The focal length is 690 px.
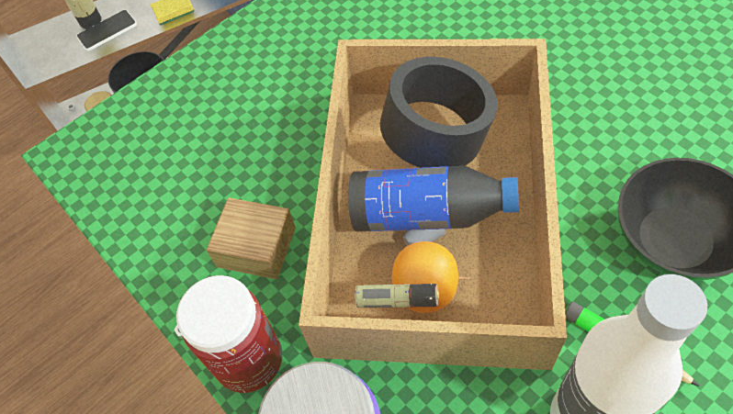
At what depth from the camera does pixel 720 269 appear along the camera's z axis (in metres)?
0.58

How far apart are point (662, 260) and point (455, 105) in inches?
9.21

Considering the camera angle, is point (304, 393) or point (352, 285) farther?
point (352, 285)

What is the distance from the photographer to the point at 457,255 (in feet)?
2.05

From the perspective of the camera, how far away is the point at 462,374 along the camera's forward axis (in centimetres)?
57.1

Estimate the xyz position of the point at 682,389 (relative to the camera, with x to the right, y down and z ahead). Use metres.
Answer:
(0.253, 0.146, 0.550)

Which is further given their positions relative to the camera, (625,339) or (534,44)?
(534,44)

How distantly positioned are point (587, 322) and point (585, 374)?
0.502ft

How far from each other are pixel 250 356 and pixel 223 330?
0.134ft

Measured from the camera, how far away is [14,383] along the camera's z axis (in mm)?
1606

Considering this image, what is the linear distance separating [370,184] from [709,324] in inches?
12.11

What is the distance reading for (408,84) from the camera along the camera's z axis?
63.3 cm

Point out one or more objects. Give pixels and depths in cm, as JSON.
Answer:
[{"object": "bowl", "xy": [688, 218], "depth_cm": 62.4}, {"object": "block", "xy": [252, 238], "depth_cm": 61.3}, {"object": "bottle", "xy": [427, 198], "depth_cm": 57.7}]

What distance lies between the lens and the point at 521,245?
625 millimetres

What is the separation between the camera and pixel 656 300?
0.35 metres

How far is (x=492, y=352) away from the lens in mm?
541

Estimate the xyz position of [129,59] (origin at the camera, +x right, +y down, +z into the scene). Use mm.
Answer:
(-691, -430, 1993)

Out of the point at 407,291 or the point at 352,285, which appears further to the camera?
the point at 352,285
